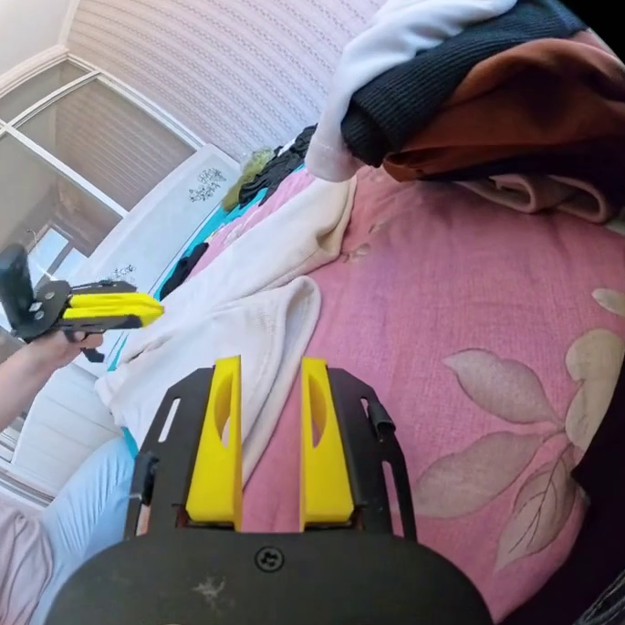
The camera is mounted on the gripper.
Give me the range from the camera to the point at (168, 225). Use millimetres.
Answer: 1435 mm
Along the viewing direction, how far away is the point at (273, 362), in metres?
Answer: 0.188 m
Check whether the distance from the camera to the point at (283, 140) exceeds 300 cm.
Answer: No
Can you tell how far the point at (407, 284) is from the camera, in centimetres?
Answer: 17.5 cm
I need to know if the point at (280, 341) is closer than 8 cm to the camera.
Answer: No
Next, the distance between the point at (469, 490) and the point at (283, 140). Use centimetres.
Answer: 206.0 cm
